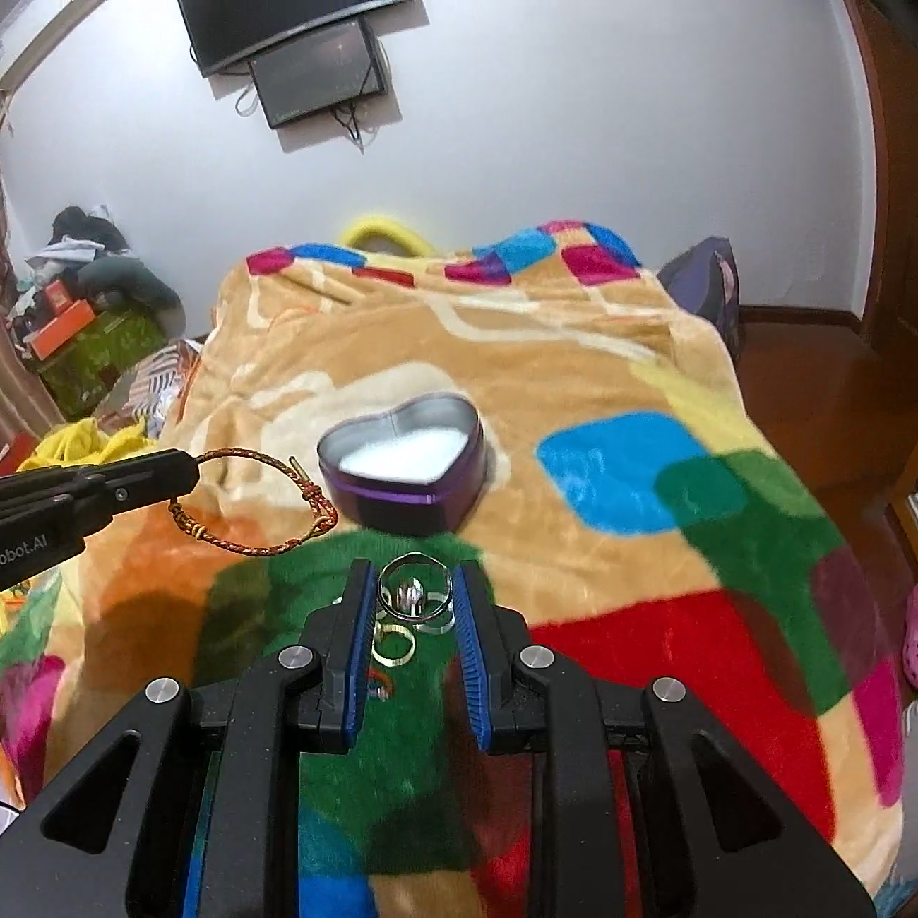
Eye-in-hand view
What's the grasp width for the heart-shaped purple-rimmed metal tin, in mm?
93mm
